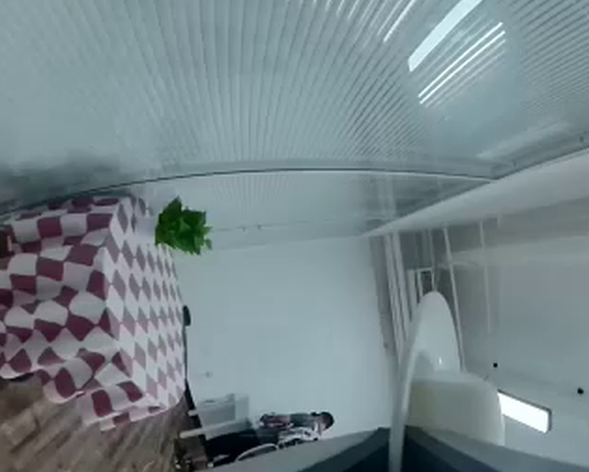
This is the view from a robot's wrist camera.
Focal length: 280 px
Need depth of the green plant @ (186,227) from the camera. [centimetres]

101.4

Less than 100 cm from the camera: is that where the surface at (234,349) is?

No

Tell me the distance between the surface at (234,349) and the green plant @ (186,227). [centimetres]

270.1

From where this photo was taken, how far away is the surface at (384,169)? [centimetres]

124.8

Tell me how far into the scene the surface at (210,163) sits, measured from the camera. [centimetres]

107.8

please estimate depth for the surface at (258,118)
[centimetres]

82.4

